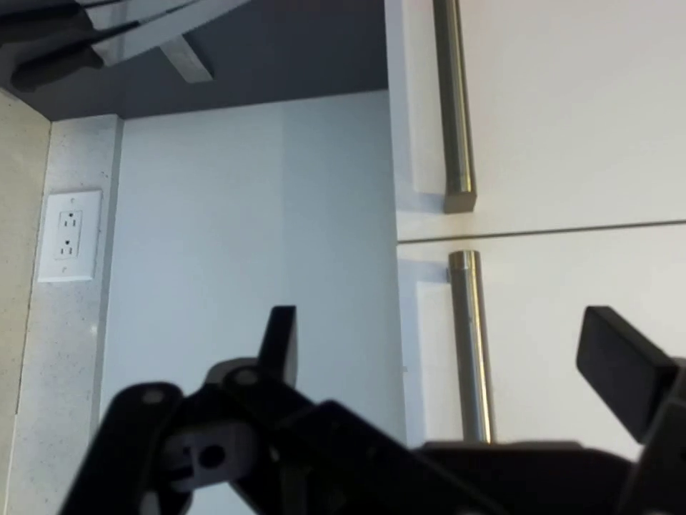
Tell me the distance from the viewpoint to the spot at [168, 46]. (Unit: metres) 0.566
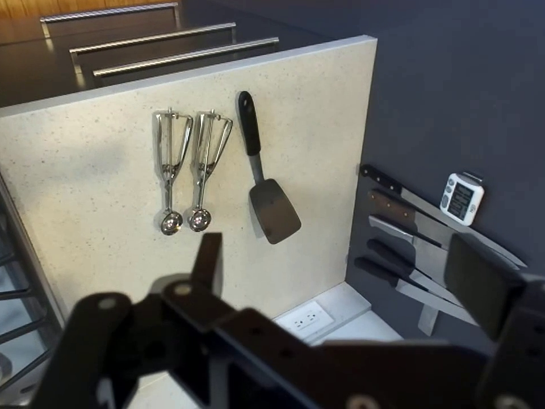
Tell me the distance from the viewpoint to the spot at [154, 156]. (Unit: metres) 0.618
